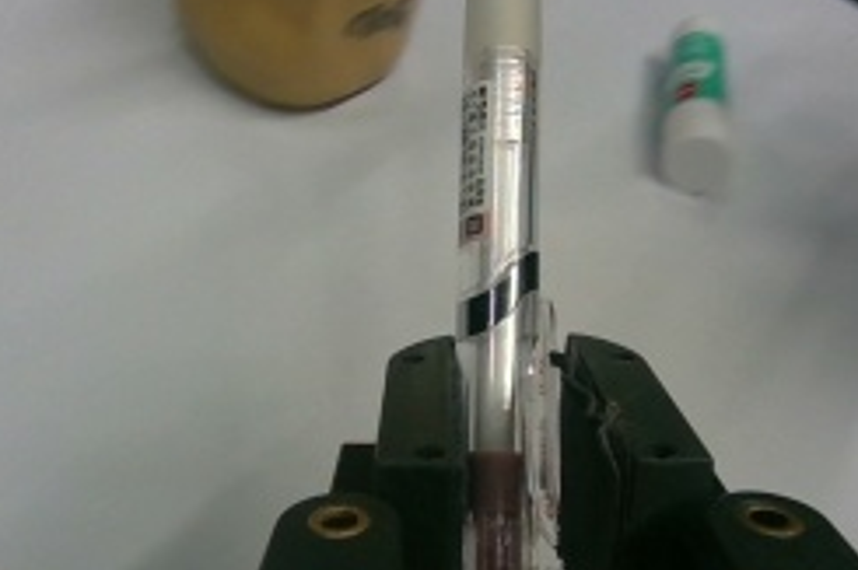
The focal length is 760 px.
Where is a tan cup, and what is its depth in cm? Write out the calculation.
Pixel: (295, 22)
Edge pixels: (187, 33), (407, 33)
Apparent size = 407 - 187 = 220 px
True size ≈ 7.4 cm
Distance from the camera = focal length * true size / apparent size = 760 * 7.4 / 220 = 25.6 cm
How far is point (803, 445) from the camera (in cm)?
23.3
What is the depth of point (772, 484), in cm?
22.1
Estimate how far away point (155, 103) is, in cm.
24.6
